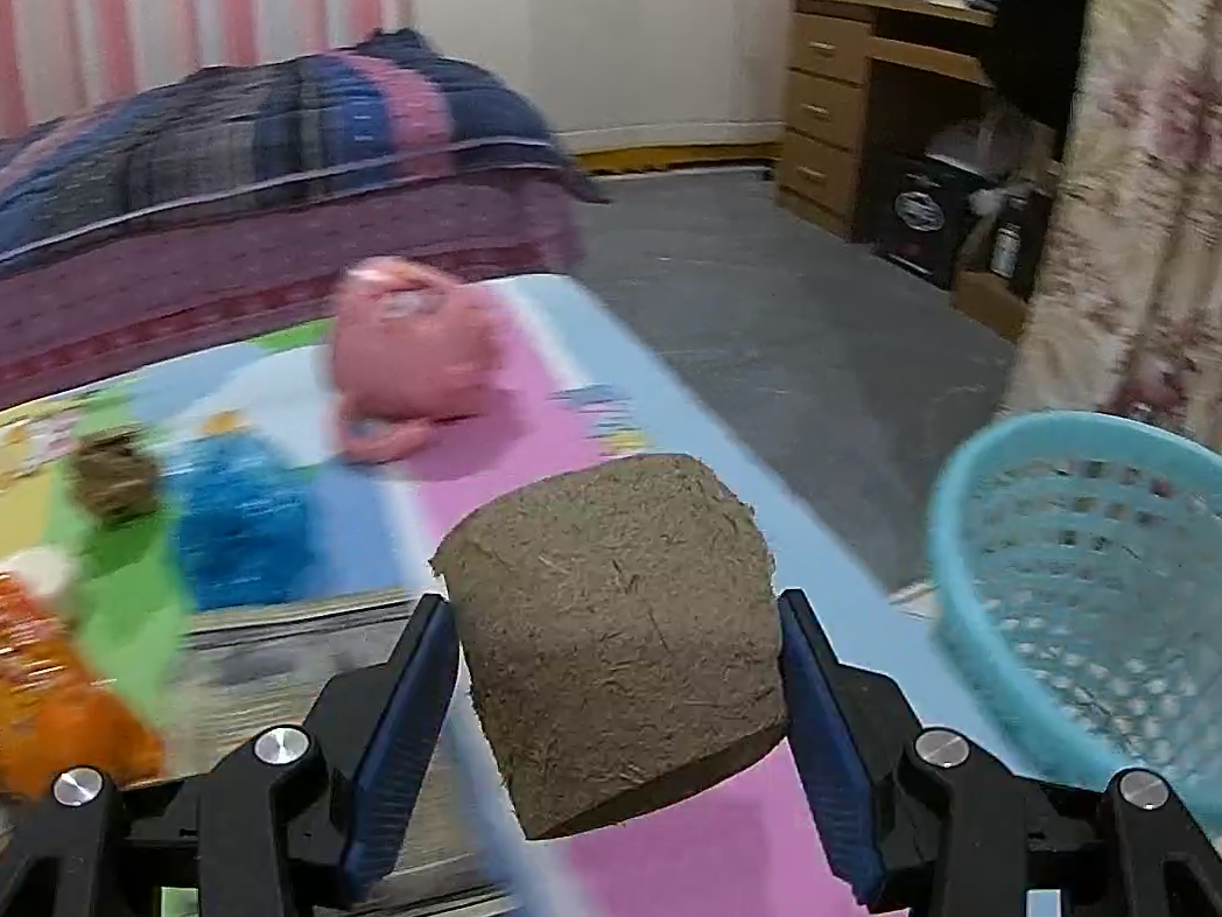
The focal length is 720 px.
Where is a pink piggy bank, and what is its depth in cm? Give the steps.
Location: (412, 356)
Edges: (402, 259), (427, 440)
Span in pixels = √((427 - 402)² + (440 - 259)²) = 183 px
True span ≈ 9.0 cm
Distance from the camera = focal length × true span / span in pixels = 720 × 9.0 / 183 = 35.4 cm
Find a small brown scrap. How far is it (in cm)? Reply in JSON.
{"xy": [114, 484], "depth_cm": 27.9}
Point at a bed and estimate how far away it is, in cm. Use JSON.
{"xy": [144, 193], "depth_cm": 87.2}
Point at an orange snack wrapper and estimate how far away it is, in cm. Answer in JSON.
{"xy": [15, 671], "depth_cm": 19.7}
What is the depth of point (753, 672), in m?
0.098
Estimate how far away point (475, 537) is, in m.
0.118
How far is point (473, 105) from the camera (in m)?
1.035
